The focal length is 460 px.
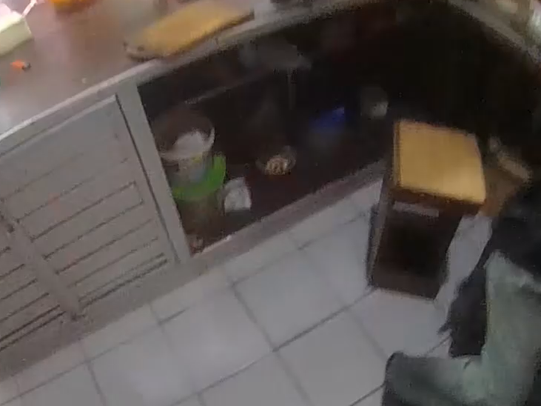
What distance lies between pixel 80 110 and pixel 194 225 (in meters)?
0.678

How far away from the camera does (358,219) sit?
180.0 centimetres

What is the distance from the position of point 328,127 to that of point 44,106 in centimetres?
122.7

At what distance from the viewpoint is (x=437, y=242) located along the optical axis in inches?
60.29

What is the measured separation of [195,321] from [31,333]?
59.6 cm

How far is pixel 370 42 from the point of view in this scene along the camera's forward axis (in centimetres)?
184.0

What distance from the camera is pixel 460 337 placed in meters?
1.543

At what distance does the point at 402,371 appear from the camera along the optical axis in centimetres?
133.6

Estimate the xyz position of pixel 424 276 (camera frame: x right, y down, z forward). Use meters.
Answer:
(0.559, 0.243, 1.559)

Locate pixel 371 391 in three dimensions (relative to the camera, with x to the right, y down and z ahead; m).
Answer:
(0.357, 0.612, 1.416)

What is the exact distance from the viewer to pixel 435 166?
1259mm

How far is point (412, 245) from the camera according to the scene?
150.6 cm

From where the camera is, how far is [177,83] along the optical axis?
163.1cm

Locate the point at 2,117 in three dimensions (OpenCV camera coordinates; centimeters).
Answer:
(-62.7, -23.1, 94.8)

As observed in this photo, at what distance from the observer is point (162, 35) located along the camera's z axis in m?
1.064
